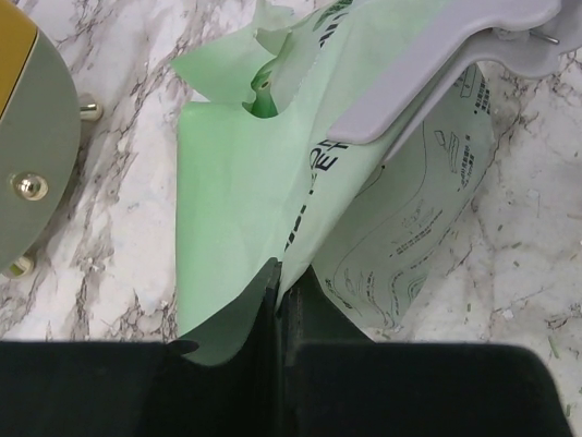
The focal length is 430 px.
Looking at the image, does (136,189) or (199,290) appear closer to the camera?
(199,290)

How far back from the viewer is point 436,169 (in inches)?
7.85

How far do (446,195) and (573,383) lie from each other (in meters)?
0.16

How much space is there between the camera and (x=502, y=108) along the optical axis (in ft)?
0.97

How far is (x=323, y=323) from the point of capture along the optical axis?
88 mm

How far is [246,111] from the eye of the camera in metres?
0.17

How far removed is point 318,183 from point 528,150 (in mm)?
225

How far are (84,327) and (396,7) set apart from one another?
1.153 feet

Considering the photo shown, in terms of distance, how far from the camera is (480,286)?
284mm

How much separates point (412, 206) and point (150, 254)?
9.56 inches

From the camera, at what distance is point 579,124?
27.9cm

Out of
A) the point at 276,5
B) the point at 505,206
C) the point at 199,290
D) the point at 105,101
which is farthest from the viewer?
the point at 105,101

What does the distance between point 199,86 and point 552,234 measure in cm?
24.9

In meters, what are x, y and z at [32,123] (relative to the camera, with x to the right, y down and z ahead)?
(-0.194, -0.071, 0.325)

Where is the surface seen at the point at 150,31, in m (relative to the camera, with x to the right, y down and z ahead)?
(-0.130, -0.174, 0.397)

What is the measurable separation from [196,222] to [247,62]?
13.6cm

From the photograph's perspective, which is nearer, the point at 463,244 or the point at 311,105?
the point at 311,105

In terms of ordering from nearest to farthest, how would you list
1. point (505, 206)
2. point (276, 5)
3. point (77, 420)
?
point (77, 420)
point (505, 206)
point (276, 5)

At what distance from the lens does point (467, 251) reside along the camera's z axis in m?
0.29

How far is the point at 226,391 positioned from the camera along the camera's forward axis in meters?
0.05

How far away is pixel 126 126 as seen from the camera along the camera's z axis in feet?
1.28

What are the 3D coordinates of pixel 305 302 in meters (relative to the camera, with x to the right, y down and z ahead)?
(0.004, 0.020, 0.100)

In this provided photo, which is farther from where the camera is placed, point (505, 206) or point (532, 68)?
point (505, 206)
